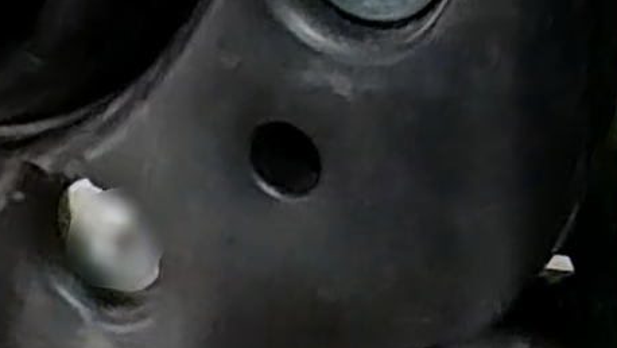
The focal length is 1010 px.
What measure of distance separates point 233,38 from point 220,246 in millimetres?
67

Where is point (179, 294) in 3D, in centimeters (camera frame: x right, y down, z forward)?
(-4.1, 3.9, 32.5)

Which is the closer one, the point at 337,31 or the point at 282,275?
the point at 337,31

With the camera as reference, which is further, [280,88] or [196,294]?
[196,294]

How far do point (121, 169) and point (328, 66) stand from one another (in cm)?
8.5

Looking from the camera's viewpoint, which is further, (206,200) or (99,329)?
(99,329)

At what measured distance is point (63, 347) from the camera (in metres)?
0.361

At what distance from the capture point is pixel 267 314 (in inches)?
12.19

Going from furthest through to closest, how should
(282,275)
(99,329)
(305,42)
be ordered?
(99,329)
(282,275)
(305,42)

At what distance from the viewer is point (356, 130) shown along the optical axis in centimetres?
27.0

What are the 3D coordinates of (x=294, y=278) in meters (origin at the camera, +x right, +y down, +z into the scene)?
(-0.004, 0.031, 0.298)

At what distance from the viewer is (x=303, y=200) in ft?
0.945

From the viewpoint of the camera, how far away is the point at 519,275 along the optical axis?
27.4 centimetres

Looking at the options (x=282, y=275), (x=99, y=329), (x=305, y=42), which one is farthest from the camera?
(x=99, y=329)

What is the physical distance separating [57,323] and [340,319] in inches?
4.54

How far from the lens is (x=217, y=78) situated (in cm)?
28.3

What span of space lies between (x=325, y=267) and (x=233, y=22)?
7.4 cm

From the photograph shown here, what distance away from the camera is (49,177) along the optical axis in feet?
1.154

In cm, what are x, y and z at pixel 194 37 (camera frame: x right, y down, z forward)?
(-3.2, -3.8, 28.4)

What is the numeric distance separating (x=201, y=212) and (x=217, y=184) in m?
0.012

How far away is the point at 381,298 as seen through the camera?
288mm

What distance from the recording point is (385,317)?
291mm

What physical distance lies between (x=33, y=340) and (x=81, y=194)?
2.40 inches
